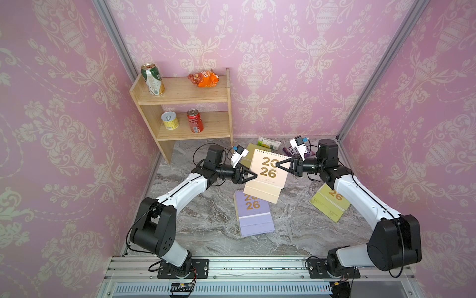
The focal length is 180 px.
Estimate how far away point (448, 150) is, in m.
0.618
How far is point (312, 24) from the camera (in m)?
0.762
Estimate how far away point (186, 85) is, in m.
0.853
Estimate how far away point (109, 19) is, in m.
0.731
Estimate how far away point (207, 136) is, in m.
0.943
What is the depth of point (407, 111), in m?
0.769
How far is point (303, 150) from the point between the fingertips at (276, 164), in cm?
11.7
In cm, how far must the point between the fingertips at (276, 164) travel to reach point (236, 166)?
16.2
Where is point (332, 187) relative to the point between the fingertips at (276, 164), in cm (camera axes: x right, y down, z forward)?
16.2, 6.7, -13.6
